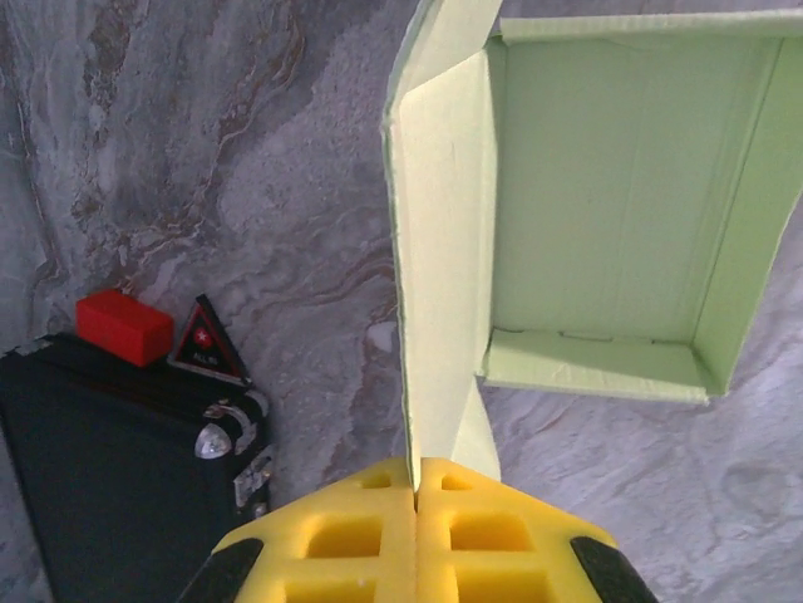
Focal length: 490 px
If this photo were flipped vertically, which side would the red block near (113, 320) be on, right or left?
left

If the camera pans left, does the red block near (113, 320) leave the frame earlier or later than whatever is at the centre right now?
later

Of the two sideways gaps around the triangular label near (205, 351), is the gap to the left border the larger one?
no

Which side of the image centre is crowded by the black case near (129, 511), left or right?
left

